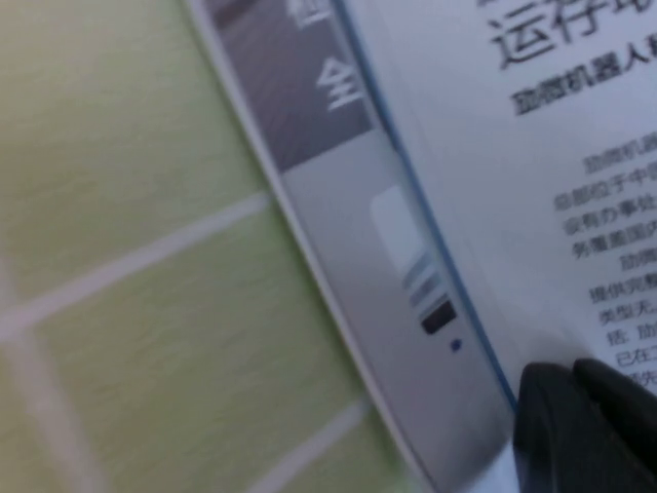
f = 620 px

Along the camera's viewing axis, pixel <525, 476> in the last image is 10.7 cm out.
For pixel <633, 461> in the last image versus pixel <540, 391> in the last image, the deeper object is pixel <540, 391> in the last image.
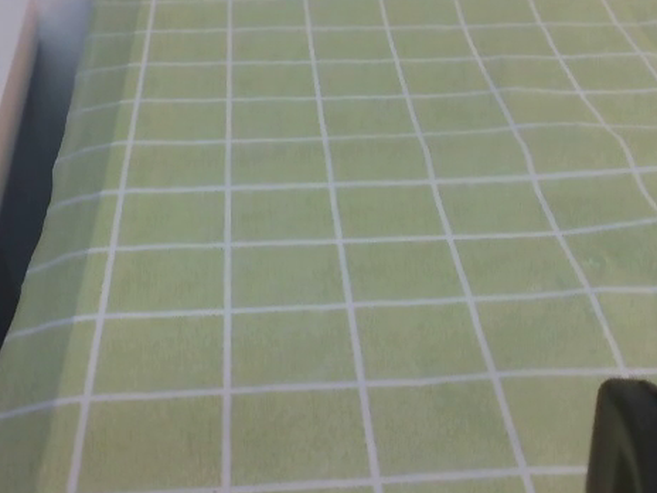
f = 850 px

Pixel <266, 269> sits 37.0 cm from the camera.
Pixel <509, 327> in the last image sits 34.6 cm from the camera.
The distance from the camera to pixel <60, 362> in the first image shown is 10.4 cm.
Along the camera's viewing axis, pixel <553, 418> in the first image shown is 9.0 cm out.
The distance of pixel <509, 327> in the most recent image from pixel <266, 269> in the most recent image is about 10.5 cm.
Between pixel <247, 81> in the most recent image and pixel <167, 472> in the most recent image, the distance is 26.4 cm.
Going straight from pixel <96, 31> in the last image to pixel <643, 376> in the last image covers 38.3 cm.
